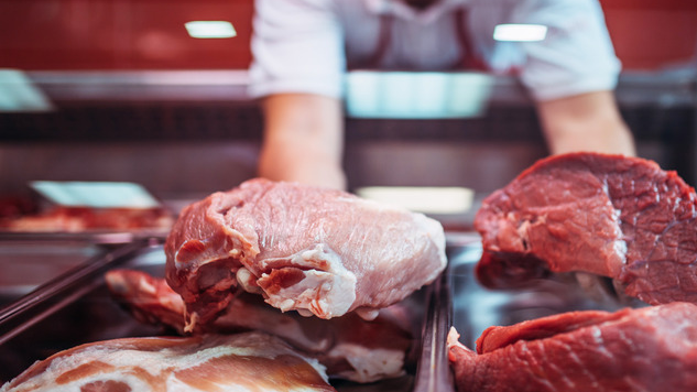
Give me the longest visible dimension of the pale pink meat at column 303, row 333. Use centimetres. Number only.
27.5
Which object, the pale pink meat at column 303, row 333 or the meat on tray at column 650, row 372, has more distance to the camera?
pale pink meat
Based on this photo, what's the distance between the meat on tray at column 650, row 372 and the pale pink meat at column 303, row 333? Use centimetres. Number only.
29.7
